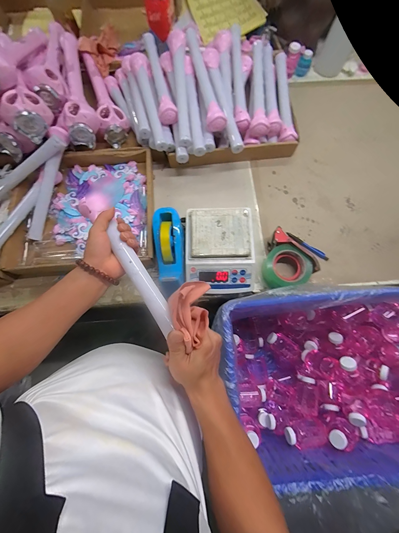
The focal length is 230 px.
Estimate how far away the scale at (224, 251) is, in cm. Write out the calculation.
Opposite edges: (221, 208), (221, 294)
Actual span ≈ 22.3 cm
Apparent span = 294 − 208 = 86 px
Depth = focal length × actual span / apparent span = 230 × 22.3 / 86 = 59.6 cm
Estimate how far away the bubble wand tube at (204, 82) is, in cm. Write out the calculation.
Opposite edges: (193, 28), (217, 133)
Actual span ≈ 29.4 cm
Apparent span = √((217 − 193)² + (133 − 28)²) = 108 px
Depth = focal length × actual span / apparent span = 230 × 29.4 / 108 = 62.6 cm
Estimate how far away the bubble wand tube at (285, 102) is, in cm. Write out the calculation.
Opposite edges: (284, 52), (288, 141)
Actual span ≈ 26.9 cm
Apparent span = √((288 − 284)² + (141 − 52)²) = 89 px
Depth = focal length × actual span / apparent span = 230 × 26.9 / 89 = 69.5 cm
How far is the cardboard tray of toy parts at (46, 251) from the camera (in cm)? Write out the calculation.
Opposite edges: (0, 251), (153, 250)
Actual span ≈ 42.7 cm
Apparent span = √((153 − 0)² + (251 − 250)²) = 153 px
Depth = focal length × actual span / apparent span = 230 × 42.7 / 153 = 64.2 cm
